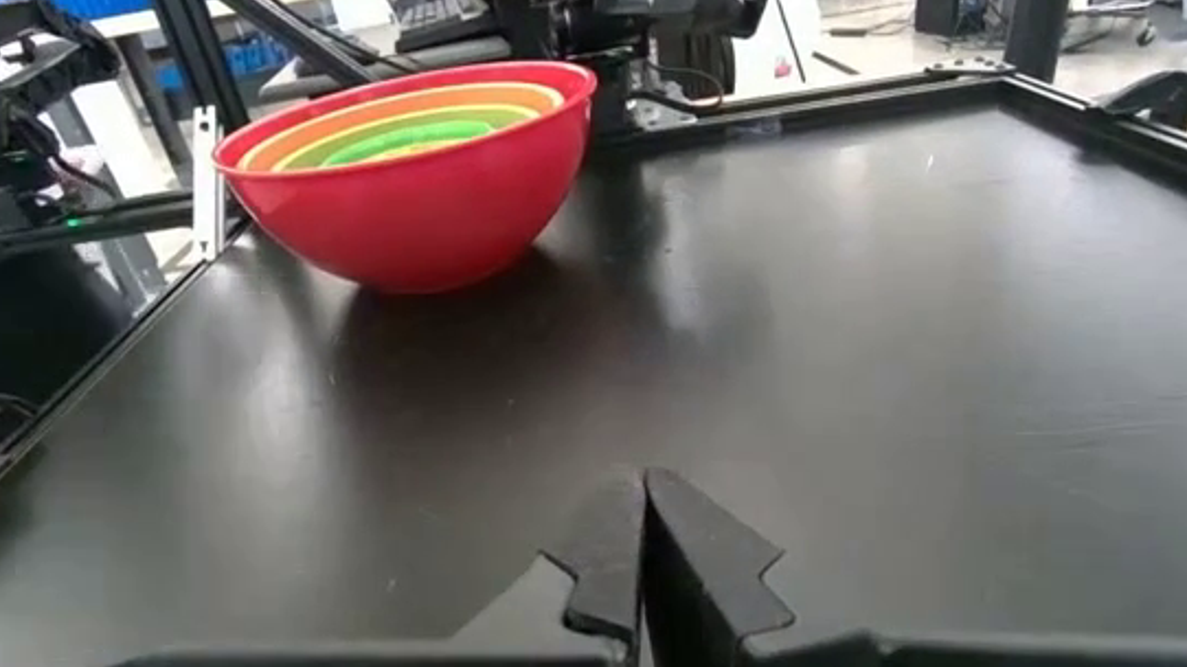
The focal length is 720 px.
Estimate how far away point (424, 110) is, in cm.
60.2
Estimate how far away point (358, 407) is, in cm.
37.8
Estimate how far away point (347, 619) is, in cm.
25.9
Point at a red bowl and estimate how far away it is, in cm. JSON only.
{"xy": [411, 222], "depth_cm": 43.3}
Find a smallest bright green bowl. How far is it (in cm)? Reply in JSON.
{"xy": [411, 119], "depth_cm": 60.2}
